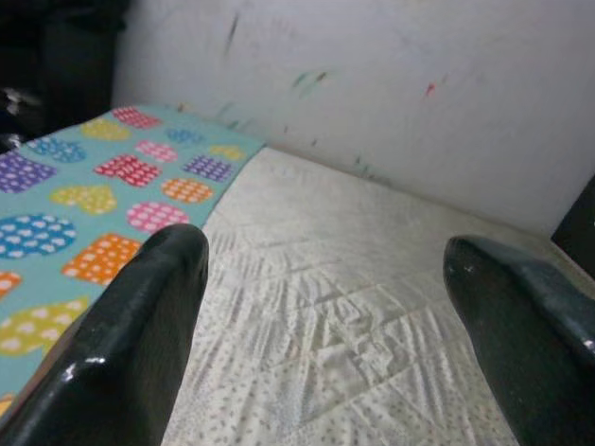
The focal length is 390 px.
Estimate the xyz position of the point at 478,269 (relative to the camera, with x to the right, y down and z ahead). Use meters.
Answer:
(0.041, 0.011, 0.086)

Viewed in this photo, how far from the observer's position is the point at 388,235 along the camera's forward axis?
1075 millimetres

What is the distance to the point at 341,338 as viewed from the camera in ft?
2.15

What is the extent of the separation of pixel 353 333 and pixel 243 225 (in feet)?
1.17

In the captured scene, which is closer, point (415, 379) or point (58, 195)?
point (415, 379)

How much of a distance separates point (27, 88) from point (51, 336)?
0.90 meters

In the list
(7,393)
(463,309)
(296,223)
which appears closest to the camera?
(463,309)

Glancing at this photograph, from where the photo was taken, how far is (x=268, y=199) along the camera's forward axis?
104.0 cm

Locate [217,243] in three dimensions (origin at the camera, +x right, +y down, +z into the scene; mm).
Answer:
(-165, 43, 790)

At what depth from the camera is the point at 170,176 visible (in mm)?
972

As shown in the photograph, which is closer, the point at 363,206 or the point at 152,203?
the point at 152,203

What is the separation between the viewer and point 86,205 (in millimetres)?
767

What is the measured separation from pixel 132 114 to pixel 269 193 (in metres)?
0.54

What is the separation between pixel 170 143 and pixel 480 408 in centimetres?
100.6

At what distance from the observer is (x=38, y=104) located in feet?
3.62

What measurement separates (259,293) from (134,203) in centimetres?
35.1

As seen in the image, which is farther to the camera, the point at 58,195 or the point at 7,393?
the point at 58,195

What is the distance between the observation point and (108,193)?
2.698 ft

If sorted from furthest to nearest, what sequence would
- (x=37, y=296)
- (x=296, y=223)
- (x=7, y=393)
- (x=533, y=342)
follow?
(x=296, y=223), (x=37, y=296), (x=7, y=393), (x=533, y=342)

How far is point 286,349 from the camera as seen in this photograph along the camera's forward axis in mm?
598

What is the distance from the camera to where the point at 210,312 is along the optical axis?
61.9cm

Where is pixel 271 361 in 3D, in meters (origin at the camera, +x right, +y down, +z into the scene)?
(-0.038, 0.206, 0.570)

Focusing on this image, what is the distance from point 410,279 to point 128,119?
94.4 centimetres
